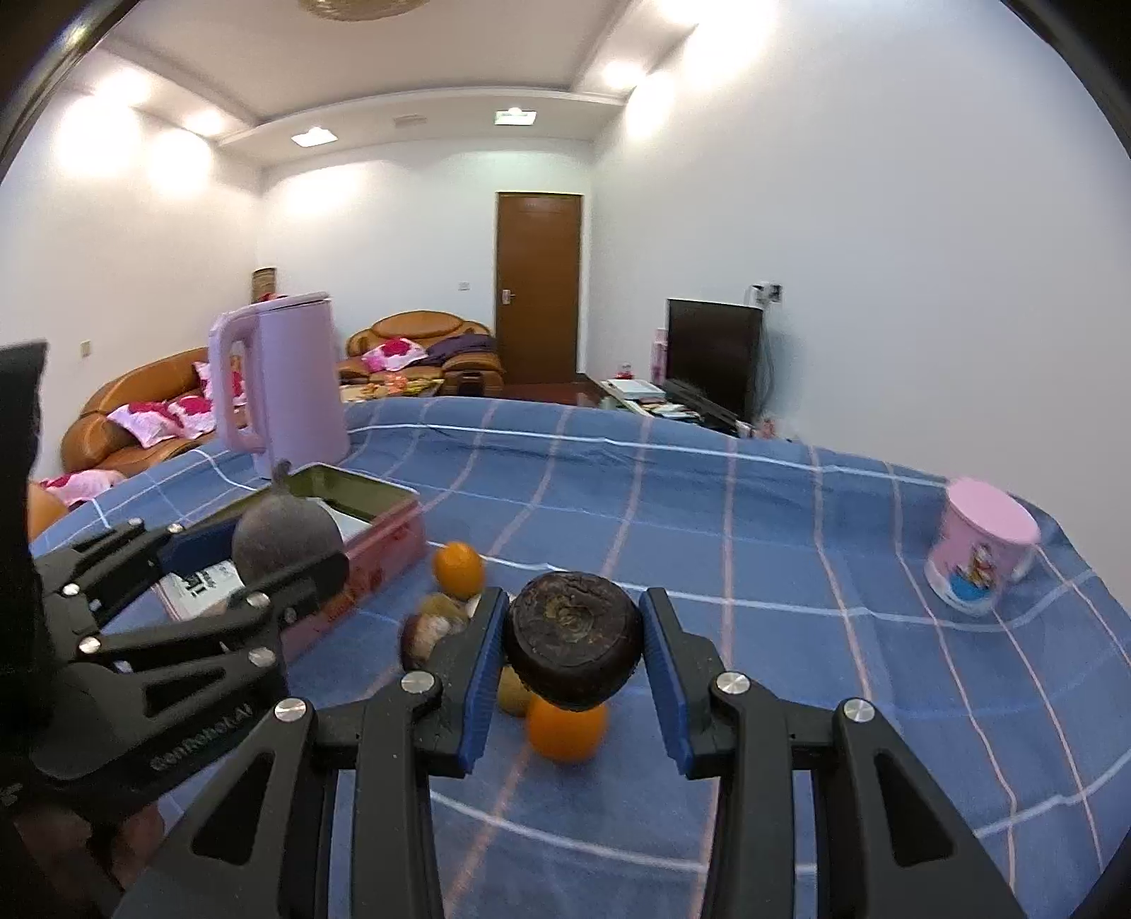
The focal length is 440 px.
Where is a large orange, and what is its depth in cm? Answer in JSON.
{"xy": [457, 566], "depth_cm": 27.1}
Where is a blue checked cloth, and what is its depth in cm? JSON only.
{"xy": [787, 553], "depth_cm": 32.9}
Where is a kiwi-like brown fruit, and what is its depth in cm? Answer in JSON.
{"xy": [284, 531], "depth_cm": 13.7}
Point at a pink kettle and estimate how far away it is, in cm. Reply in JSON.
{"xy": [296, 413], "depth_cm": 42.9}
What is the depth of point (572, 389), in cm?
429.4
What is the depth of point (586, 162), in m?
3.589
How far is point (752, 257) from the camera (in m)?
1.548
